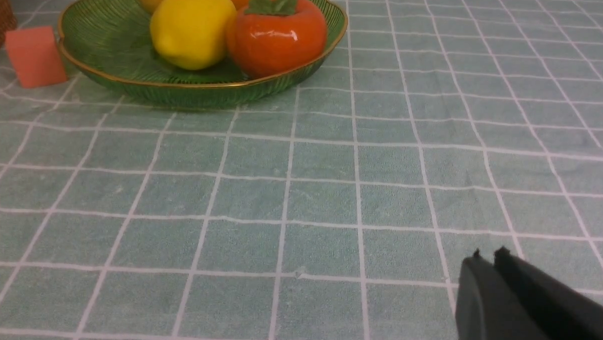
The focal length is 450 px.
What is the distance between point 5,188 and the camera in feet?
0.990

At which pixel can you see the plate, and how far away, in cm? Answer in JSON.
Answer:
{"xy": [135, 88], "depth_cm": 33.9}

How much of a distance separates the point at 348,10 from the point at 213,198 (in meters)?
0.332

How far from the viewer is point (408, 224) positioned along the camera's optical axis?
0.286 meters

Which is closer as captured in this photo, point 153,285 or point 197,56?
point 153,285

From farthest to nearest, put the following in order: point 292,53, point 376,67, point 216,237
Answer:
point 376,67 → point 292,53 → point 216,237

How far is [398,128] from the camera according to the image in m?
0.363

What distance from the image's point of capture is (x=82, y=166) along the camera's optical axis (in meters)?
0.319

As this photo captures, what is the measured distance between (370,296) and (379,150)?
0.129 m

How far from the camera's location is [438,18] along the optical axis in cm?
52.6

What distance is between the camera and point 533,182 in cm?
32.0

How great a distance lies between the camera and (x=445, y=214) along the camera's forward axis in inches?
11.59

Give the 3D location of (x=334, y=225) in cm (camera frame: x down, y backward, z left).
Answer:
(3.5, -28.4, -2.1)

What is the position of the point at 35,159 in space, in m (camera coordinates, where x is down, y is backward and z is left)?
(-0.007, -0.324, 0.186)

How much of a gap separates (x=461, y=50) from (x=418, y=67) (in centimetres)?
6.3

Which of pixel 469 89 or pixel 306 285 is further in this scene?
pixel 469 89

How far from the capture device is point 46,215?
28.5 centimetres

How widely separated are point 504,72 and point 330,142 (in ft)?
0.684
